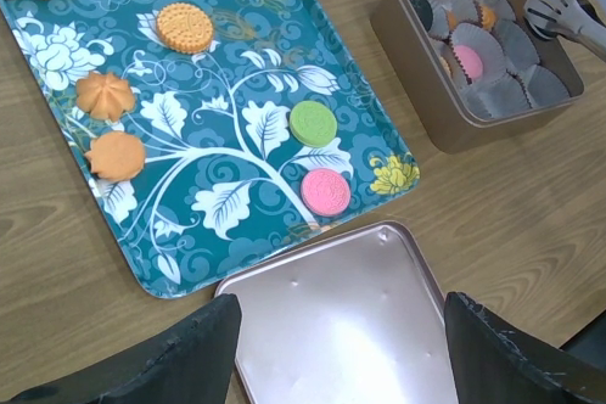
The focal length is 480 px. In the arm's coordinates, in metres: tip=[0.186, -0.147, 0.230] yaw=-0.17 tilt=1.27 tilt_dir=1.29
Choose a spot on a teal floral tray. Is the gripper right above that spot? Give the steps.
Teal floral tray: at (213, 205)
Spot straight below the gripper: (238, 375)
Gap right in the picture ≈ -0.029 m
Gap up in the picture ≈ 0.129 m
Picture right, in the arm's axes = (cos(yaw), sin(yaw)) = (cos(-0.17), sin(-0.17)) = (0.986, -0.169)
Picture up, in the arm's axes = (-sin(yaw), cos(yaw)) = (0.169, 0.986)
Move = gap right * picture right + gap up * picture up = -0.029 * (0.986, -0.169) + 0.129 * (0.169, 0.986) = (-0.007, 0.132) m
Target = tip + move = (0.186, -0.147) + (-0.007, 0.132) = (0.179, -0.015) m
Length of the move = sqrt((-0.007)^2 + 0.132^2) = 0.132 m
Lined up (within 0.02 m)? 0.132 >= 0.02, so no
